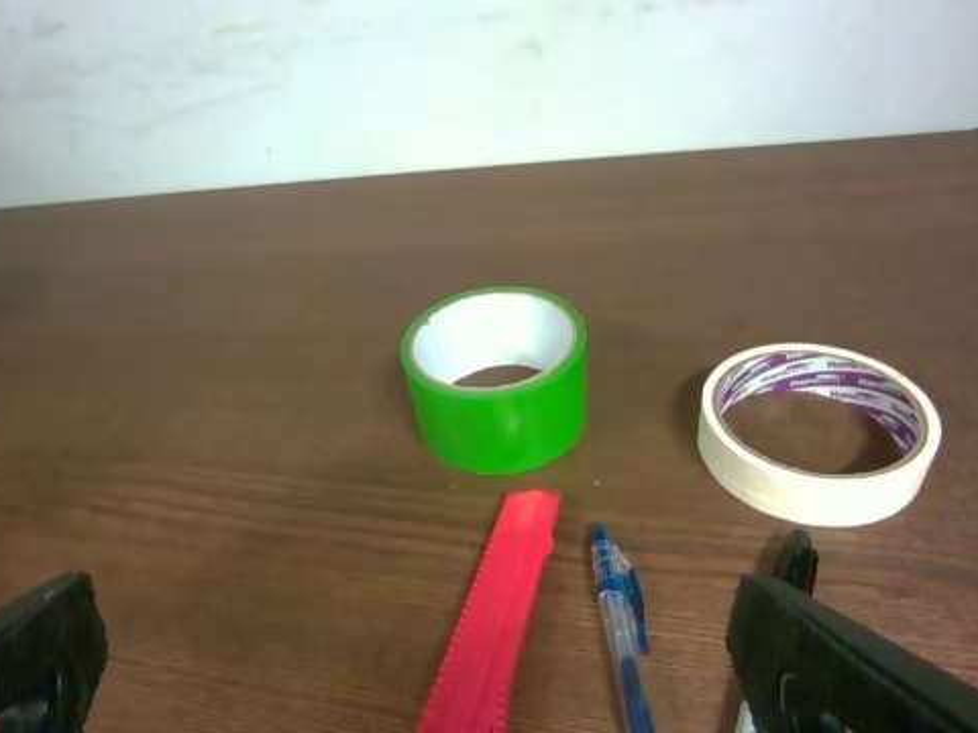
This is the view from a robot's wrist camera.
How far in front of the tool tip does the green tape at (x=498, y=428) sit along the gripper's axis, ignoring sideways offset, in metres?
0.190 m.
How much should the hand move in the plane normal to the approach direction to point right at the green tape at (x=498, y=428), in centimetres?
3.3 cm to the right, 8.0 cm down.
